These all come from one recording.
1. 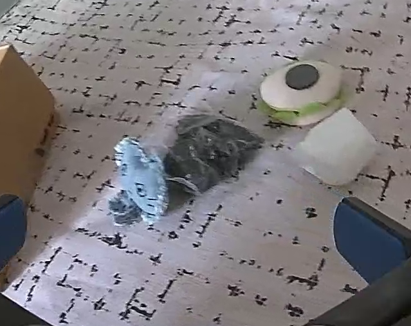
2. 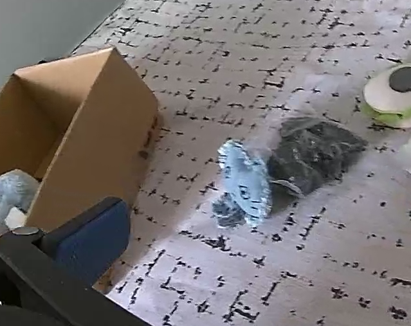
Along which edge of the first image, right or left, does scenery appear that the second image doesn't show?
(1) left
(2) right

2

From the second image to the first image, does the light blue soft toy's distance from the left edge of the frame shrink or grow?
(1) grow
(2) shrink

2

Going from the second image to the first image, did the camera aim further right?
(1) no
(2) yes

2

